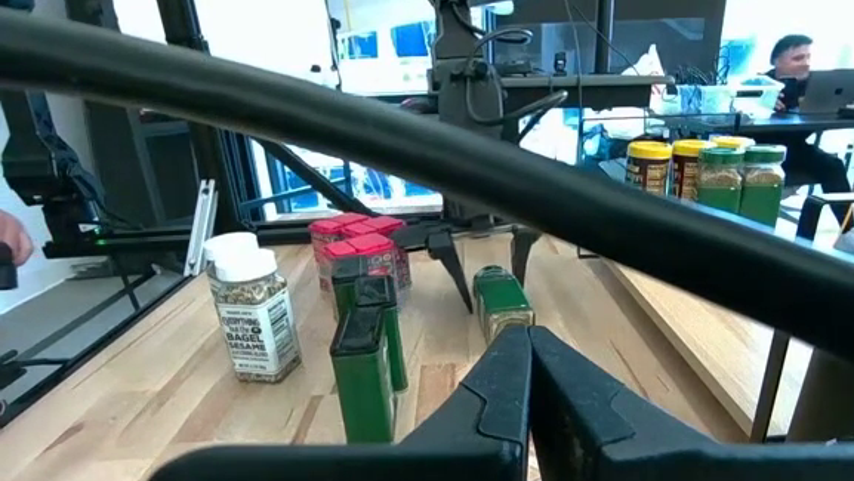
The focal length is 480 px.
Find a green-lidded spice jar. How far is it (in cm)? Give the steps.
Pixel: (721, 159)
Opposite edges: (699, 177), (742, 181)
Size in the image = √((742 − 699)² + (181 − 177)²) = 43 px
Actual size ≈ 4.3 cm
Depth = focal length × actual size ÷ size in the image = 480 × 4.3 ÷ 43 = 48.0 cm
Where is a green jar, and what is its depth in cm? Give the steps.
Pixel: (764, 176)
Opposite edges: (743, 182), (782, 186)
Size in the image = √((782 − 743)² + (186 − 182)²) = 39 px
Actual size ≈ 4.0 cm
Depth = focal length × actual size ÷ size in the image = 480 × 4.0 ÷ 39 = 49.2 cm
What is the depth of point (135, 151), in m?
2.409
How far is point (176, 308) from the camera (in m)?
0.561
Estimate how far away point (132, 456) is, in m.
0.334
